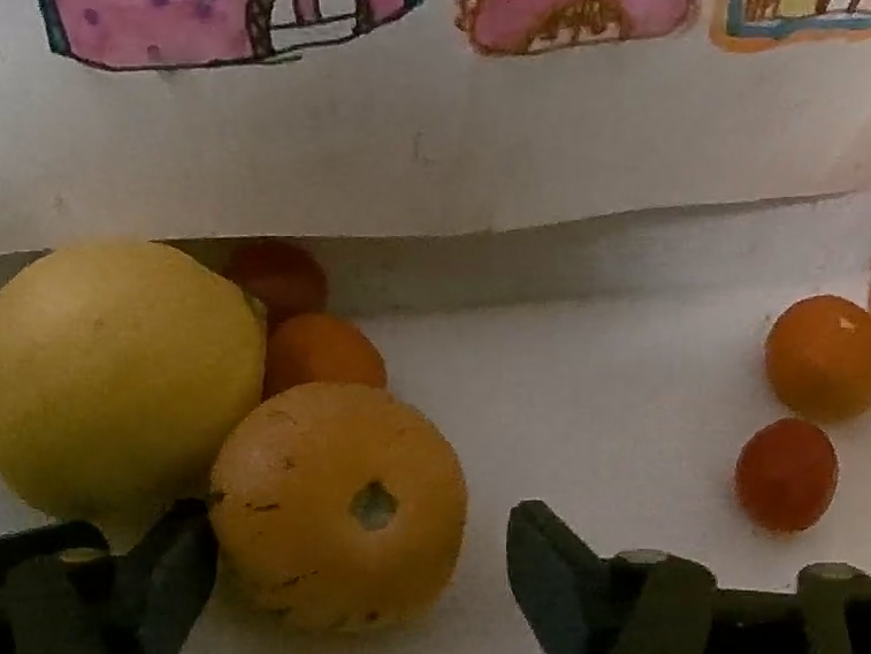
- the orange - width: 46mm
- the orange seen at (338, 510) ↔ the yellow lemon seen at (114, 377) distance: 46mm
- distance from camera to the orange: 145mm
